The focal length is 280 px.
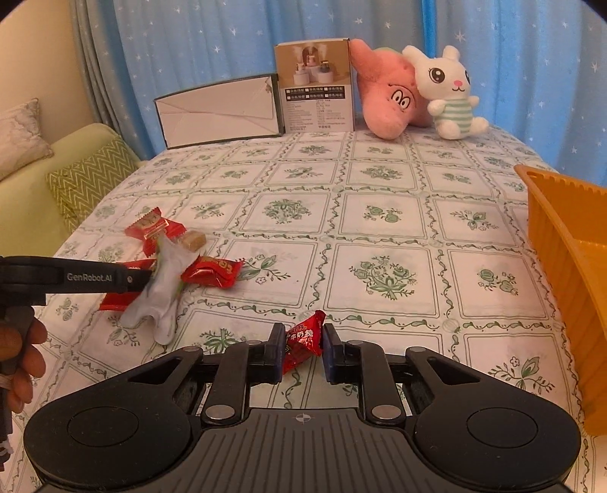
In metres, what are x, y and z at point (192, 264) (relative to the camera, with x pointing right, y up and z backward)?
(-0.092, -0.002, -0.226)

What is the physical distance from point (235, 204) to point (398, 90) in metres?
0.359

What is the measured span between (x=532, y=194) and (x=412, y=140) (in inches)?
10.91

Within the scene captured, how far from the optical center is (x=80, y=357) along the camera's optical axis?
179 millimetres

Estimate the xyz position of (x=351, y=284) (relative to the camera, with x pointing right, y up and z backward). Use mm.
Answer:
(37, -17, -212)

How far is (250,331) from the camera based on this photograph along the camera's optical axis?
0.628 feet

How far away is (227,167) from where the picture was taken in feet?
1.330

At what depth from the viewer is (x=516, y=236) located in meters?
0.228

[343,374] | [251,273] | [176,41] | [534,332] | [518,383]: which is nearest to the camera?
[343,374]

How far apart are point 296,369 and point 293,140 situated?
41.9cm

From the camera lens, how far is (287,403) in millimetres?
150

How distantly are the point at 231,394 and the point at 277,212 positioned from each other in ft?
0.826

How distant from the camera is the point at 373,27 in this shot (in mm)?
505

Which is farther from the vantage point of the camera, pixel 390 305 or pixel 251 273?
pixel 251 273

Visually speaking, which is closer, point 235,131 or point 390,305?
point 390,305

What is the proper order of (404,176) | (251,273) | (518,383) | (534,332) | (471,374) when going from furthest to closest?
(404,176) → (251,273) → (534,332) → (518,383) → (471,374)

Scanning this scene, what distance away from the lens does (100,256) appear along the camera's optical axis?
0.284 m

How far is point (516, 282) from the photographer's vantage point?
0.188 metres

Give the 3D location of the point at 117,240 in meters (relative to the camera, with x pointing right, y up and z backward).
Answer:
(-0.233, 0.028, -0.303)

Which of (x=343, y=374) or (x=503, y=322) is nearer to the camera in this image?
(x=343, y=374)

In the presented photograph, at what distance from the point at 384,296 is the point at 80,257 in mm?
359

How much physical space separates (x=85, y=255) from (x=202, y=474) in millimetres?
367

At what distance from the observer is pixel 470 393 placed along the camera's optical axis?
58 mm
